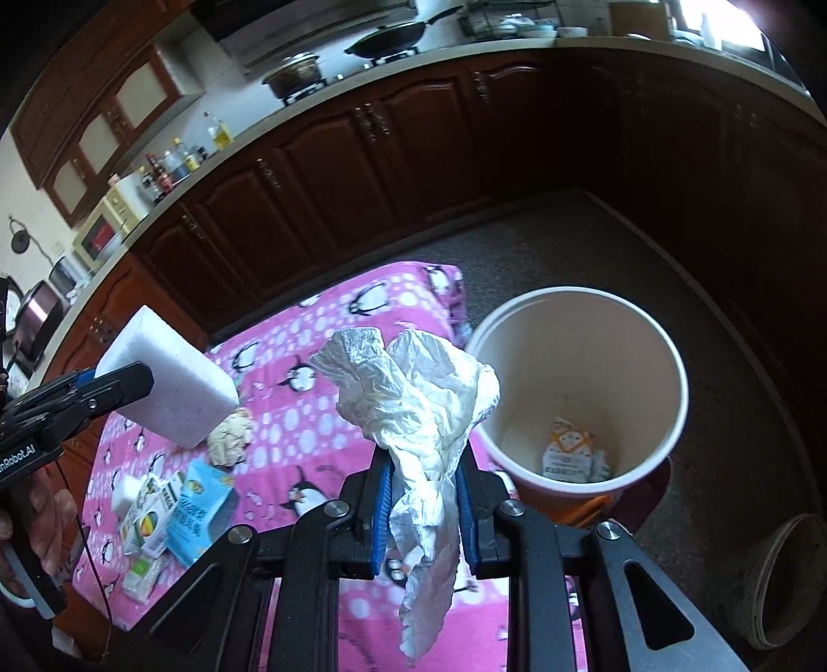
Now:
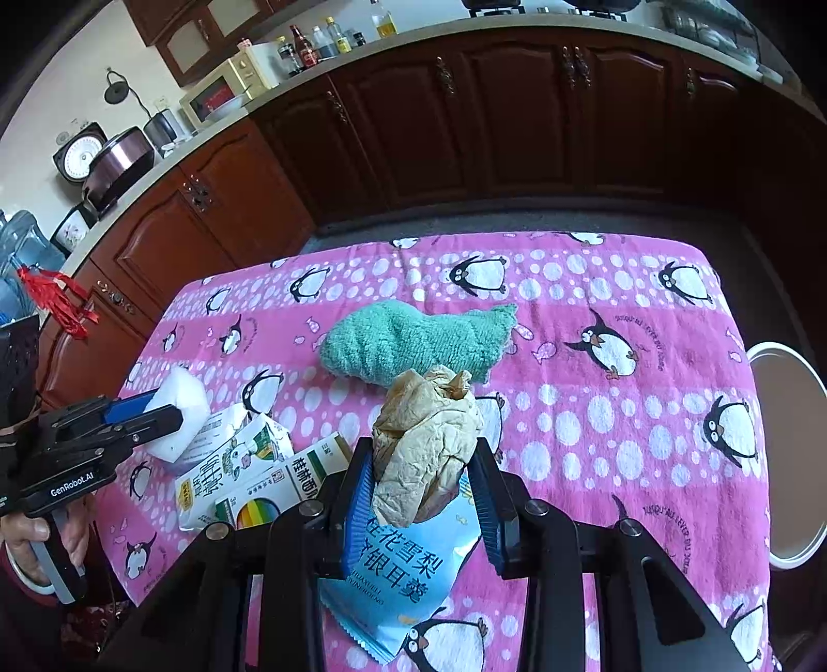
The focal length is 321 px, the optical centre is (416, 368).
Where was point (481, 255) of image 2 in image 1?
[248, 344]
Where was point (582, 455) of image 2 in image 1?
[281, 447]
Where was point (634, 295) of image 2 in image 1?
[325, 331]
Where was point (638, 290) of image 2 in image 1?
[329, 326]
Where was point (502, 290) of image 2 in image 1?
[252, 363]
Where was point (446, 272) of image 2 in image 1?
[231, 362]
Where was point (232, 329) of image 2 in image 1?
[139, 436]
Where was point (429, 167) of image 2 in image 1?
[281, 256]
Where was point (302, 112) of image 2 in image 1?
[168, 238]
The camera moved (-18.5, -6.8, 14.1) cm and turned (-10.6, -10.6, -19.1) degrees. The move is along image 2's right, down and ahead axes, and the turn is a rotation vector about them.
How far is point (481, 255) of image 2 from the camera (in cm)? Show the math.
Same point in image 1: (248, 344)
Lens distortion: too large to triangulate
Estimated depth ≈ 28.1 cm
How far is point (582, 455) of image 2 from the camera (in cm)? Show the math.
Same point in image 1: (281, 447)
Lens distortion: too large to triangulate
Estimated depth ≈ 16.9 cm
